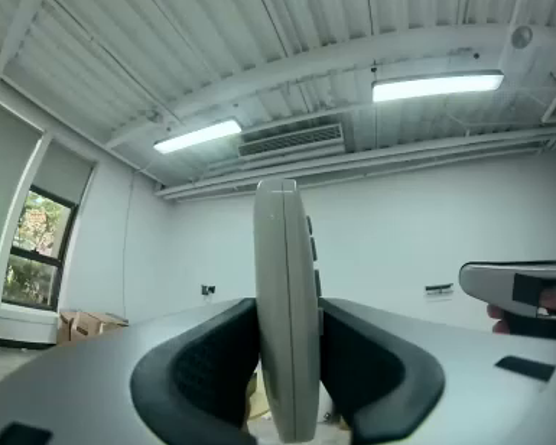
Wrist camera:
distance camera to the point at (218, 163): 146.4 inches
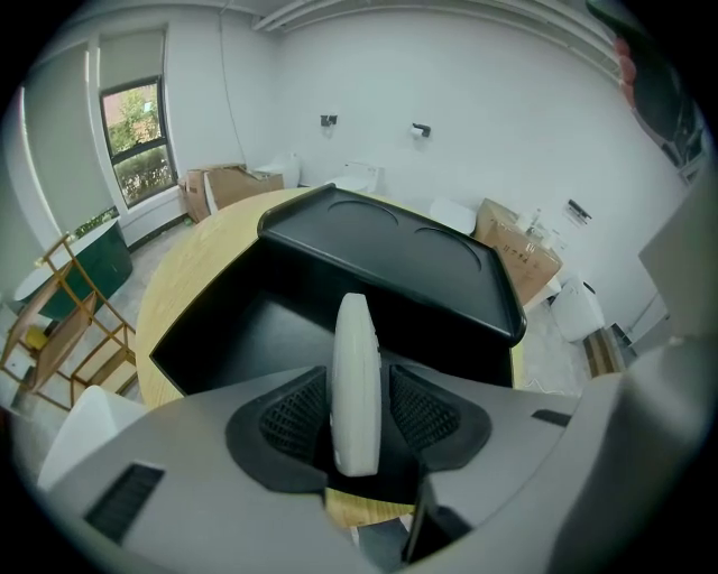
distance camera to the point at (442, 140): 57.4 inches
